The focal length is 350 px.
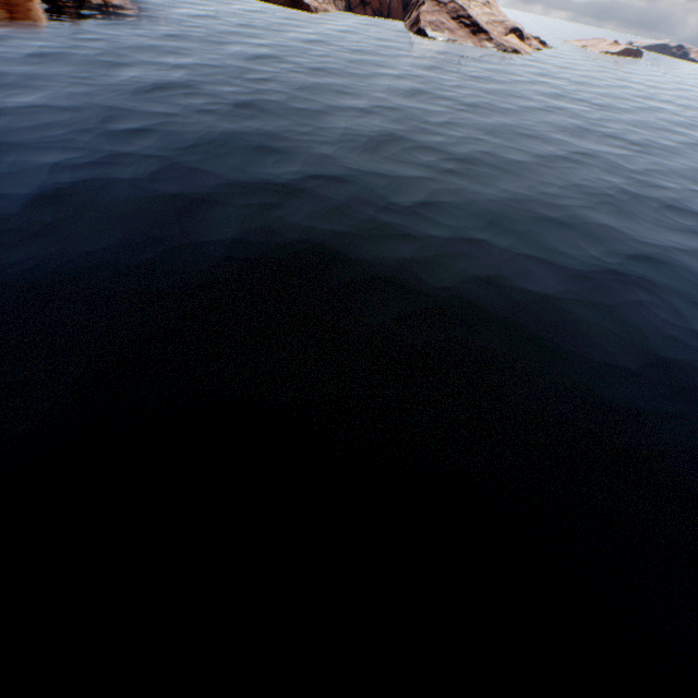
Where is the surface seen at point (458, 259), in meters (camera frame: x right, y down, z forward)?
(5.72, -4.69, 18.20)

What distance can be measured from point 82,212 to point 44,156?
6867 millimetres

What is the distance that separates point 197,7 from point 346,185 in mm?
75704

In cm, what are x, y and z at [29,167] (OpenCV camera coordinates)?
(-1690, -962, 1848)

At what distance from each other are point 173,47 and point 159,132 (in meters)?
28.3

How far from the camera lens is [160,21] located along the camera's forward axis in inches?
2020

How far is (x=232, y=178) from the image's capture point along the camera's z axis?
68.5 ft

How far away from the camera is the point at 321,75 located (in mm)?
42031

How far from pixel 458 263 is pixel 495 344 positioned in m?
5.58

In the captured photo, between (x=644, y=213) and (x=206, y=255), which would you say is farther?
(x=644, y=213)

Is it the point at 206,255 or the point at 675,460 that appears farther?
the point at 206,255

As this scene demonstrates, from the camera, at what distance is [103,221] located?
16172 mm

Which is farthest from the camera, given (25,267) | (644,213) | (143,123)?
(644,213)

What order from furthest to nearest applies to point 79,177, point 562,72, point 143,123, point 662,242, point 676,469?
1. point 562,72
2. point 143,123
3. point 662,242
4. point 79,177
5. point 676,469

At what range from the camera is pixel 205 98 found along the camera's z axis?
3023 cm

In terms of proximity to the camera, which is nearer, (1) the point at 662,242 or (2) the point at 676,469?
(2) the point at 676,469

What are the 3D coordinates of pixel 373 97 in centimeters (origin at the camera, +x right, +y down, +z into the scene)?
(270, -2762, 3834)

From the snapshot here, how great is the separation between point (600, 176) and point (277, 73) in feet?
116

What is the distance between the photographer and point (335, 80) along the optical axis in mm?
41531

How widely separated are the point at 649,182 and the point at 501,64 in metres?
57.1

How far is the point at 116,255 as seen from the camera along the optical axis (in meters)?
14.7

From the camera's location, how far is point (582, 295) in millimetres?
17578

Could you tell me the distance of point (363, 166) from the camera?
24.8 metres
